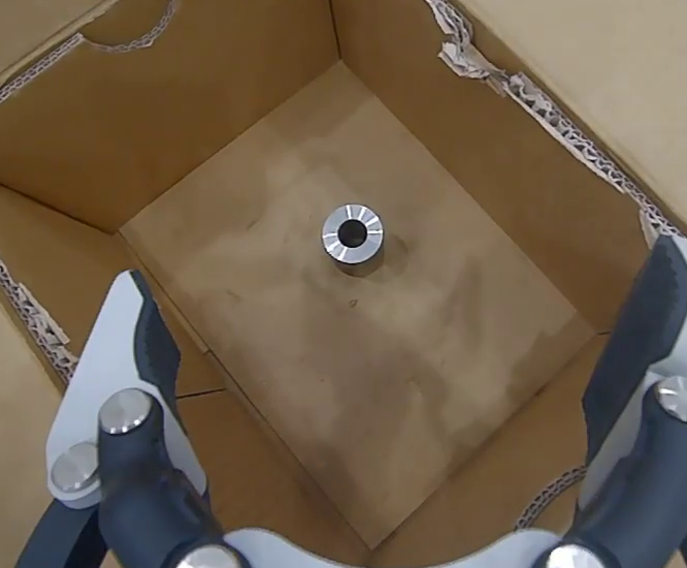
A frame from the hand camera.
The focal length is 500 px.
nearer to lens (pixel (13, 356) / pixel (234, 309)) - Pixel (13, 356).
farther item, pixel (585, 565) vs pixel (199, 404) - Pixel (199, 404).
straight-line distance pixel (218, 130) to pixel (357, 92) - 4.2 in.
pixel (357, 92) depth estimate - 15.0 in.
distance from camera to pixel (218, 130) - 14.2 in.
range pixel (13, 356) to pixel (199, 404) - 4.2 in.
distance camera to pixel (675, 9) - 7.5 in.
